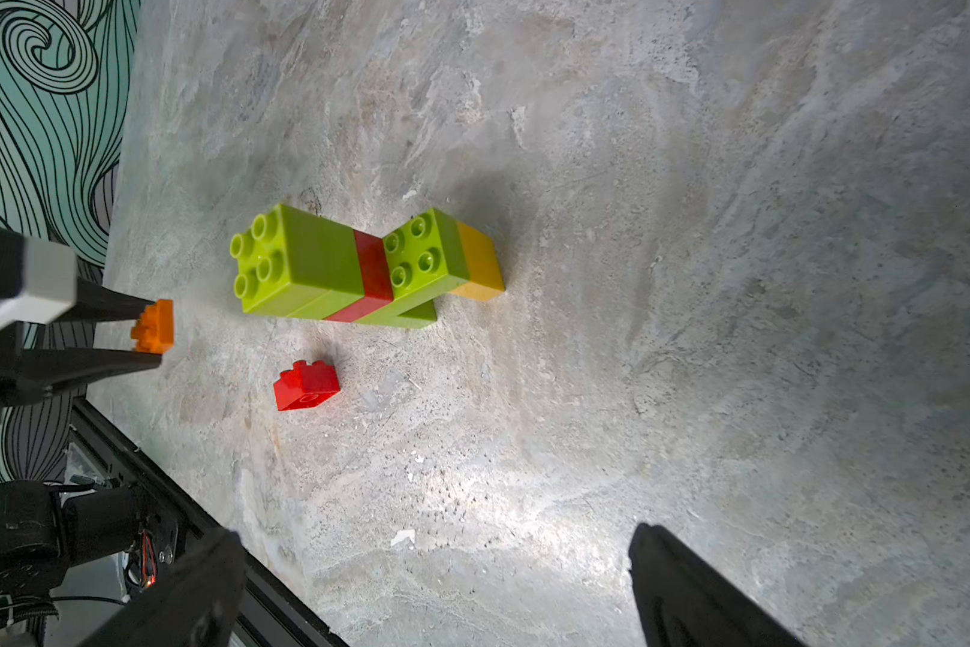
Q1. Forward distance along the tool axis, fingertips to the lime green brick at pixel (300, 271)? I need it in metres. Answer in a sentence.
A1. The forward distance from the fingertips along the gripper's axis to the lime green brick at pixel (300, 271) is 0.081 m.

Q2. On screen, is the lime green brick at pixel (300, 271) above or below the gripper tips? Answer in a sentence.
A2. The lime green brick at pixel (300, 271) appears above the gripper tips in the image.

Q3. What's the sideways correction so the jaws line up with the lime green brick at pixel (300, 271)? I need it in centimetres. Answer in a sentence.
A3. Taken left-right from the claw, the lime green brick at pixel (300, 271) is located 5.0 cm left.

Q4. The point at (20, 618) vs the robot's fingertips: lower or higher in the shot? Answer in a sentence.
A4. The point at (20, 618) is lower in the shot.

